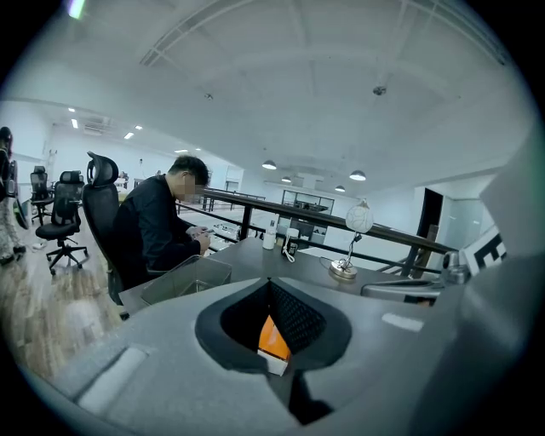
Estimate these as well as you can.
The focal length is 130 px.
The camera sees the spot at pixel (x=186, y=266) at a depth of 31.0 cm.
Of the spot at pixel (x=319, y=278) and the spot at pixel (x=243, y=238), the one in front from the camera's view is the spot at pixel (x=319, y=278).
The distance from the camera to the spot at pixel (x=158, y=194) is 46.5 cm.
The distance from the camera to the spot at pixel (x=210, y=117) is 280.9 cm.
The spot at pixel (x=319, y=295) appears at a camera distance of 7.2 cm.
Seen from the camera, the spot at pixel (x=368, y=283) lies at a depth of 51.2 cm.
